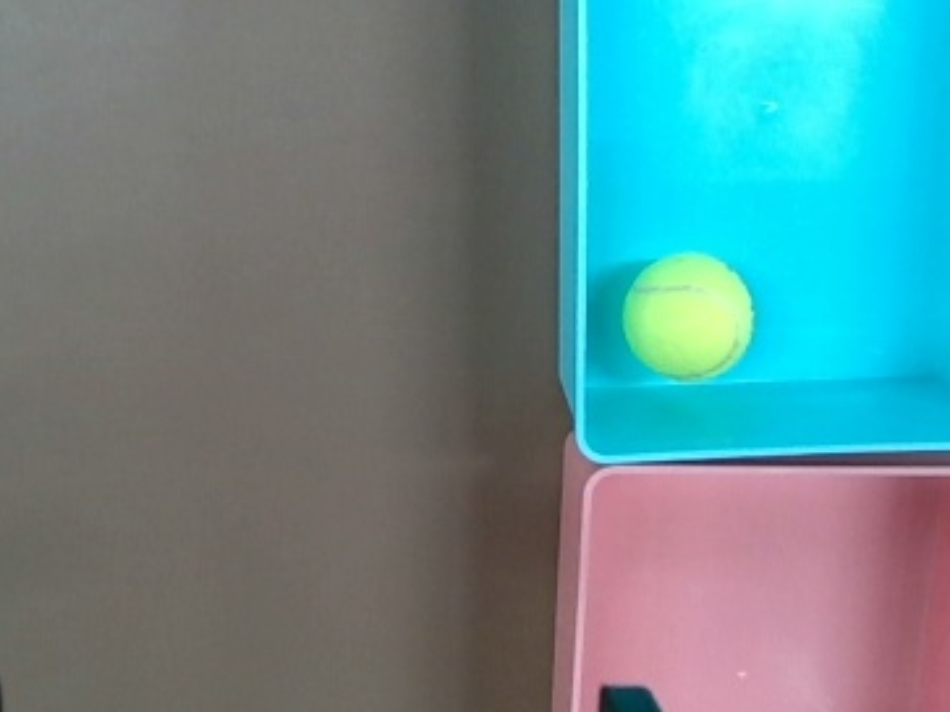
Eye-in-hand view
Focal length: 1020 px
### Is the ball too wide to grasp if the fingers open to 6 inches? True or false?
false

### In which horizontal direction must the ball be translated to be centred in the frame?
left

